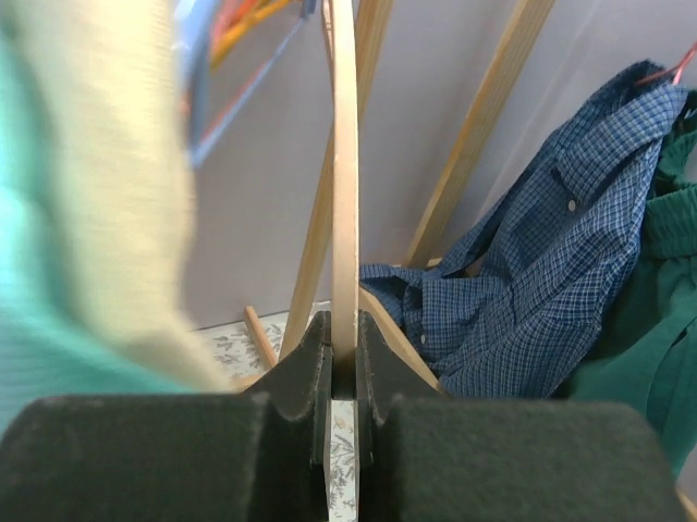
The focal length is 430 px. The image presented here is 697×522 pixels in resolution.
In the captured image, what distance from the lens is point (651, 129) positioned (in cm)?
34.9

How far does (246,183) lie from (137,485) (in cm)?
50.8

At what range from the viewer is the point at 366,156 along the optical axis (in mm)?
582

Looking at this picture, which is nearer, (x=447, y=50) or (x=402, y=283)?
(x=447, y=50)

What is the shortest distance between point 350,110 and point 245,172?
0.41 m

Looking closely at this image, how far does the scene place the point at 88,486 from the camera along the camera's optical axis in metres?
0.03

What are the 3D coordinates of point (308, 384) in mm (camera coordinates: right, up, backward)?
(-8, -23, -83)

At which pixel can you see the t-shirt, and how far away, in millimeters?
[44,327], 114 millimeters

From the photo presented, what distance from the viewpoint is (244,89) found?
0.44m

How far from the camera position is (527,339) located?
381 mm

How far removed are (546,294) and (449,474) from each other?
402 millimetres

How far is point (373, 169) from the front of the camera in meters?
0.60

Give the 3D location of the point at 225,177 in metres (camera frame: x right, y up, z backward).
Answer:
(-0.142, 0.102, -0.495)

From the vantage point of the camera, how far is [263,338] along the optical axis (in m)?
0.60

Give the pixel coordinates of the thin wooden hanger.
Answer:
[345, 163]

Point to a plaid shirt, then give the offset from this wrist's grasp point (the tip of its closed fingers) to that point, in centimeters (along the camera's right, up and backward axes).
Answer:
(545, 273), offset (18.8, 1.2, -25.5)

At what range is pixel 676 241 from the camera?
1.002 ft

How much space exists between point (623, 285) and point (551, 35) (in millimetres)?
430

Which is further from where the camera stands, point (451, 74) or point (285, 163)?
point (451, 74)

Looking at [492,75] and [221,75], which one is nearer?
[221,75]
